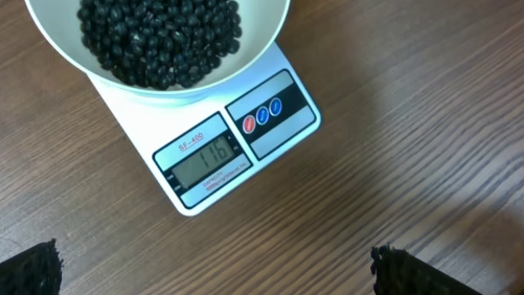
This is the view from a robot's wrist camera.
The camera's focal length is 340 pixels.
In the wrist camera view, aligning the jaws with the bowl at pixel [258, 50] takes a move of 1 in to the right and 1 in up.
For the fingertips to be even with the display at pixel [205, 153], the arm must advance 7 in.
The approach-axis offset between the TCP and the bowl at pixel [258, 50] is 6 in.
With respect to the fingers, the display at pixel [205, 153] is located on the left.
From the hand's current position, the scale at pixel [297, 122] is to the right.
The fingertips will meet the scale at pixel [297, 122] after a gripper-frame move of 3 in to the right, 2 in down and 8 in forward.
